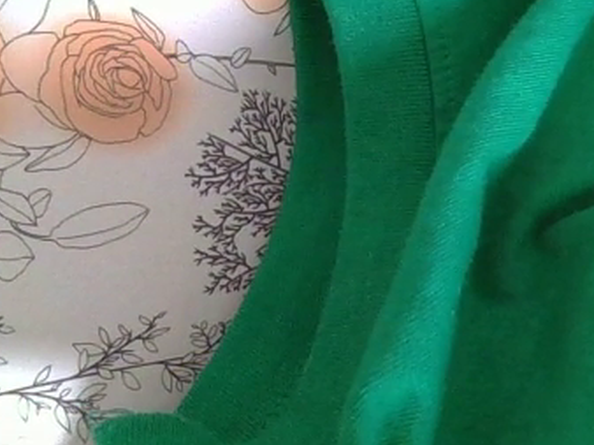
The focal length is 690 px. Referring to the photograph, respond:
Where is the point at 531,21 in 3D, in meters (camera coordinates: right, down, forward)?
(0.047, -0.040, 0.137)

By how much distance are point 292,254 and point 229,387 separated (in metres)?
0.033

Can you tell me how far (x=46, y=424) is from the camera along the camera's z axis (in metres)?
0.141

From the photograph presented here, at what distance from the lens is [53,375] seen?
0.466ft

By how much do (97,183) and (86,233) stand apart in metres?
0.011

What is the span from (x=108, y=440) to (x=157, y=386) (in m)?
0.020

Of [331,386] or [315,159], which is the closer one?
[331,386]

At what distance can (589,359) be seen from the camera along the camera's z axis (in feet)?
0.387

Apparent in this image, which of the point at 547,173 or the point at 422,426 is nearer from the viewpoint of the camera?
the point at 422,426

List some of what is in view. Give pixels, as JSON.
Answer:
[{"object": "hemmed band", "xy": [357, 94]}]

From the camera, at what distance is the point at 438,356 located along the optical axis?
11.4cm

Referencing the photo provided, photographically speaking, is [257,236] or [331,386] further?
[257,236]

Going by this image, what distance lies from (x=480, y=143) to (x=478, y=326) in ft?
0.114

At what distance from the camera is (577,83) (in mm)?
142

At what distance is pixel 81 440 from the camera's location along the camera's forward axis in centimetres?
14.4

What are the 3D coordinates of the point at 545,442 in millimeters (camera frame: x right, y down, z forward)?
(43, 38, 115)

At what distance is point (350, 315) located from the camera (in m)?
0.139

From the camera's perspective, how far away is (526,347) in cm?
12.8
